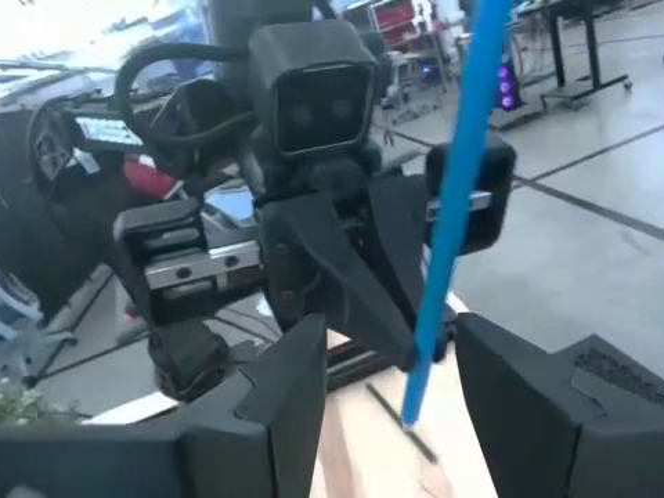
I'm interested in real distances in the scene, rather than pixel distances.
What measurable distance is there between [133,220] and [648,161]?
3.410m

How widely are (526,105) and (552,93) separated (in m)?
0.298

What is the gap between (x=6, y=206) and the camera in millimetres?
3493

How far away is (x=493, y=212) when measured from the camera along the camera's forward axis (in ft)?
0.762

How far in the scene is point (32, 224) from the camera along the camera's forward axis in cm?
359.4

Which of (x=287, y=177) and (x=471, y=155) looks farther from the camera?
(x=287, y=177)

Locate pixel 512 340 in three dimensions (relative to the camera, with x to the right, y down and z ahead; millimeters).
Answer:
(35, 18, 85)

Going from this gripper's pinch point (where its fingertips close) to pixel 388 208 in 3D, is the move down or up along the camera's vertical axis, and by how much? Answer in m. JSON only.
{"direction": "up", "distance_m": 0.036}

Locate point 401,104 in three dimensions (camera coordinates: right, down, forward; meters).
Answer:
(0.923, -1.900, 5.853)

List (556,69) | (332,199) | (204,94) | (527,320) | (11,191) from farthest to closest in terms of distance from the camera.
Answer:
(556,69), (11,191), (527,320), (204,94), (332,199)

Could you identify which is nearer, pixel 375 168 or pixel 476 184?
pixel 375 168

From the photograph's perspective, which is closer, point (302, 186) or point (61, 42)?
point (302, 186)

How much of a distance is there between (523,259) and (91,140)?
2.282m

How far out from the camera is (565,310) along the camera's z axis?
1862 millimetres

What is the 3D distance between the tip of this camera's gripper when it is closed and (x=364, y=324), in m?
0.055

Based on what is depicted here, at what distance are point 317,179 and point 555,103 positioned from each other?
5.074 m

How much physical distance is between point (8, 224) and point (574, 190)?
13.403 ft

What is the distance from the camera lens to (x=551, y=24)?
4.407 m

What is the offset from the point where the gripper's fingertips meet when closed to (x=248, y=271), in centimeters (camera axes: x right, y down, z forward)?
(-5.2, -0.9, 9.2)

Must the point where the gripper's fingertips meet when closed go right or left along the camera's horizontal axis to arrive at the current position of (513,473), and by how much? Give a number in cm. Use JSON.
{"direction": "right", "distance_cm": 1.8}

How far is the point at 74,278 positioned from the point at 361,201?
4.153 metres

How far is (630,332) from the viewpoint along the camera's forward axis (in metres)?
1.632

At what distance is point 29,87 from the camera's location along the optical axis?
158.79 inches

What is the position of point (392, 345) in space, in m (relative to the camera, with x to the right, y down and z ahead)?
(0.021, 0.033, 0.152)

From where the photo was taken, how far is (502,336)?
8.8 centimetres

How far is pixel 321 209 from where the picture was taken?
18.2 cm

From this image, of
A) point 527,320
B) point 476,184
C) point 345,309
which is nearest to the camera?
point 345,309
